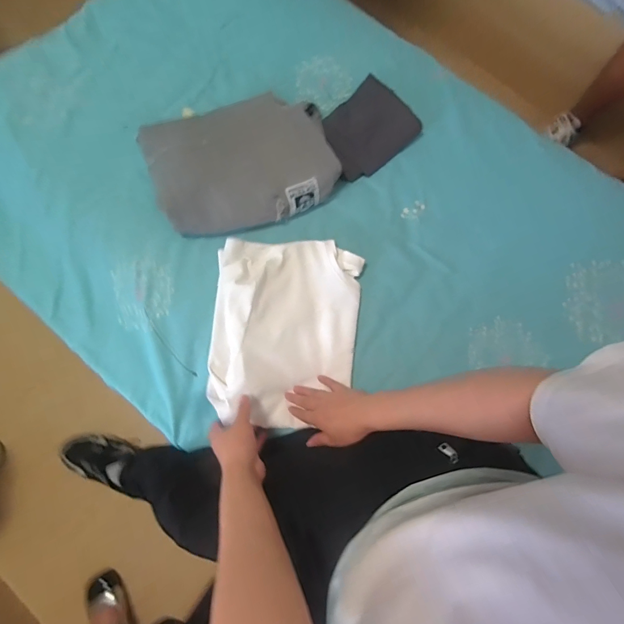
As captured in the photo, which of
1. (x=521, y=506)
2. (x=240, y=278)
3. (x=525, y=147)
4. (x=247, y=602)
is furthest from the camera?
(x=525, y=147)

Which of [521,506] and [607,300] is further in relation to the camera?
[607,300]

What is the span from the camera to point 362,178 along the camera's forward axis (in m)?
0.782

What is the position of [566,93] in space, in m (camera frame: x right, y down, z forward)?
(1.103, -0.944, 1.539)

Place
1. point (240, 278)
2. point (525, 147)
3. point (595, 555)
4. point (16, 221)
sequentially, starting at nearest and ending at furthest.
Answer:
point (595, 555) < point (240, 278) < point (16, 221) < point (525, 147)

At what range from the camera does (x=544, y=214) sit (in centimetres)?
76.9

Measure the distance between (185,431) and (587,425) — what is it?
601 mm

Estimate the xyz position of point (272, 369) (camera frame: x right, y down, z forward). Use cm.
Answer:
(-7.2, 10.3, 63.8)

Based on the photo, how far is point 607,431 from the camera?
0.261 m

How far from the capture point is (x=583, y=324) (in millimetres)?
726

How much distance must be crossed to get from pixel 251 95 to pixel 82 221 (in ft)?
1.541

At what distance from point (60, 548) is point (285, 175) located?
106.6 centimetres

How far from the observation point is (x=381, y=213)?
29.88 inches

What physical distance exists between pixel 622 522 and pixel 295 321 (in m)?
0.518

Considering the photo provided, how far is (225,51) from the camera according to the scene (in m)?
0.860

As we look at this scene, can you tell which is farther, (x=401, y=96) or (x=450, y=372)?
(x=401, y=96)

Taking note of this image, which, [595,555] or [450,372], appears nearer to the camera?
[595,555]

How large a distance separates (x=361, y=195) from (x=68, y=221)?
60.5 centimetres

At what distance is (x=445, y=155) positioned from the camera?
80.0 cm

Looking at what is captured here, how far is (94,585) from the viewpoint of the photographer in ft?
2.894

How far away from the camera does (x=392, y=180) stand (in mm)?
782

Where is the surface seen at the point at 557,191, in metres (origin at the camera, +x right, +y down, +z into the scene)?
(0.535, -0.263, 0.775)

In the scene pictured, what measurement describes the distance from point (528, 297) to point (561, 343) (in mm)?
107
